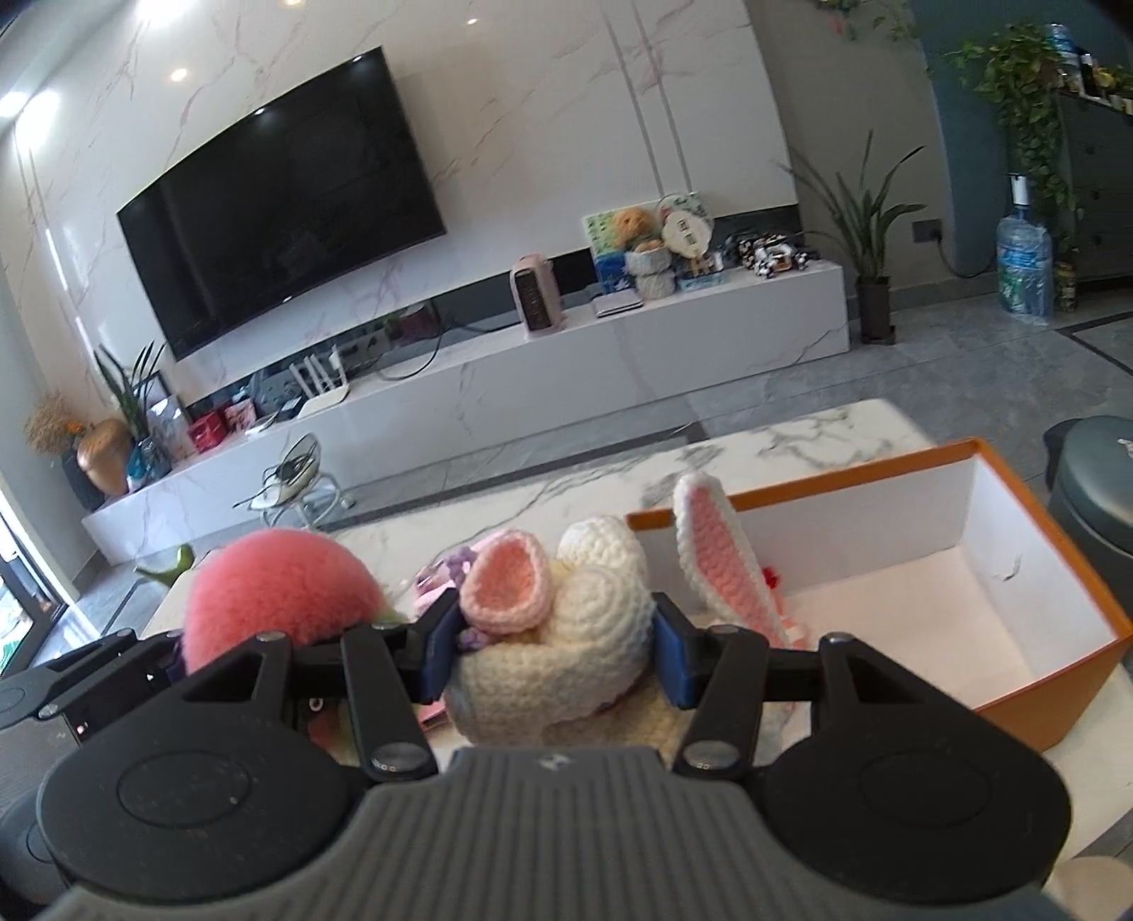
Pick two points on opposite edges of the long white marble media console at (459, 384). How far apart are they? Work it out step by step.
Physical size ≈ 35.1 cm
Endpoints: (448, 347), (478, 449)
Size in the image = √((478 − 448)² + (449 − 347)²) = 106 px
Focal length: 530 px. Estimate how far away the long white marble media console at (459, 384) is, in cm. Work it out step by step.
Depth = focal length × physical size / size in the image = 530 × 35.1 / 106 = 175.5 cm
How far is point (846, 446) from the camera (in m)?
0.545
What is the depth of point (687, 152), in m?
1.483
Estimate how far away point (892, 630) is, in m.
0.339
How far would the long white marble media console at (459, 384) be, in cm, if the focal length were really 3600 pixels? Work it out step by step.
Depth = focal length × physical size / size in the image = 3600 × 35.1 / 106 = 1192.1 cm
